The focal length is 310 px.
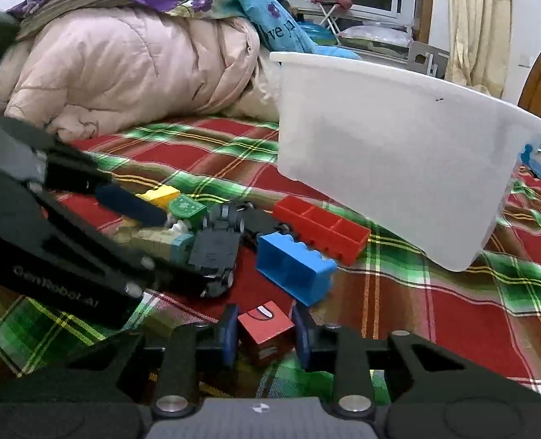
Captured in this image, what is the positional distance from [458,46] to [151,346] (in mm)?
2125

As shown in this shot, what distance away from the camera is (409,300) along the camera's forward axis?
0.19 meters

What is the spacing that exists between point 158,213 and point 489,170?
0.24m

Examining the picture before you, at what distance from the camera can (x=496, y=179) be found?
0.584ft

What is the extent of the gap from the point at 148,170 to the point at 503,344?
0.37m

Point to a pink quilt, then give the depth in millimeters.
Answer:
(123, 71), 430 millimeters

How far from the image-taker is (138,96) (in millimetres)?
461

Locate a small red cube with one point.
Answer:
(265,330)

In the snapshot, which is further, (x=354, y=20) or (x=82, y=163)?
(x=354, y=20)

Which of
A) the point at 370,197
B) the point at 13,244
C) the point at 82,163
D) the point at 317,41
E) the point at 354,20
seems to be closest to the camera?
the point at 13,244

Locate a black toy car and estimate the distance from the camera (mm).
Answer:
(213, 251), 191 mm

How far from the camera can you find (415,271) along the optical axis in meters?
0.22

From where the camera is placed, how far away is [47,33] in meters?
0.37

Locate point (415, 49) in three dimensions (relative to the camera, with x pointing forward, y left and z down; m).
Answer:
(1.697, -0.959, -1.143)

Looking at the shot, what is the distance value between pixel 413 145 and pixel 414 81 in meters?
0.05

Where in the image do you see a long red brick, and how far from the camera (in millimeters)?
(320, 228), 223 millimeters

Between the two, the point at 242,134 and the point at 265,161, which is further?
the point at 242,134

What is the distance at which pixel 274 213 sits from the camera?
0.798ft

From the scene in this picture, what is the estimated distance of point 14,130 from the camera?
0.14 metres

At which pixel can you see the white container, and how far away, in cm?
(395, 159), 23.9 cm

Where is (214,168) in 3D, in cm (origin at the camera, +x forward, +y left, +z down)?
(34.7, 6.3, -5.8)

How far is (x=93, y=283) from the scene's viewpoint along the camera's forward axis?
0.09 metres

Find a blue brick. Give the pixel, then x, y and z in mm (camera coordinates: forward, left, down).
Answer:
(295, 266), at (180, -14, 27)
